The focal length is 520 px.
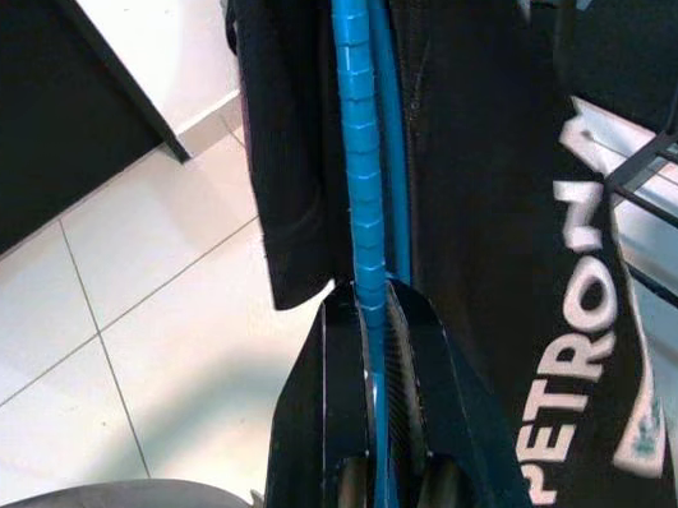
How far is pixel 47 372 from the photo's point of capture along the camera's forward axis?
1.095 m

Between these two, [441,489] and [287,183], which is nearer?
[441,489]

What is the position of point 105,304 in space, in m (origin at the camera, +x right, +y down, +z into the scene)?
(-0.524, 0.112, 1.151)

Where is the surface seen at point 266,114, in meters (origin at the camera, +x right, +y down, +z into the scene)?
(-0.016, -0.030, 0.109)

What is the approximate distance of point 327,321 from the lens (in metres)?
0.086

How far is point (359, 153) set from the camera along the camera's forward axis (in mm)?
93

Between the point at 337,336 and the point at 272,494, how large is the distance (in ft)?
0.082

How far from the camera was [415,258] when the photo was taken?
0.131m

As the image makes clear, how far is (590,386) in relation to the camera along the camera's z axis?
0.669 feet

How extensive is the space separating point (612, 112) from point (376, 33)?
3.658ft

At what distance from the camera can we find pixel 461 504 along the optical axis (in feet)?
0.213

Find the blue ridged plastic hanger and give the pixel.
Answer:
(354, 119)

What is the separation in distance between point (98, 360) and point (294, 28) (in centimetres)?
111.7

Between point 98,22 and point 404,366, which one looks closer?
point 404,366

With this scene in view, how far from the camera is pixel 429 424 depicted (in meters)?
0.069

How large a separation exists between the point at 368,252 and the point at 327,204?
0.087 feet

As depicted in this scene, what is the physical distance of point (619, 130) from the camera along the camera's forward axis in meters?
1.017

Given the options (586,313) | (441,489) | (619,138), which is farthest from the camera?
(619,138)
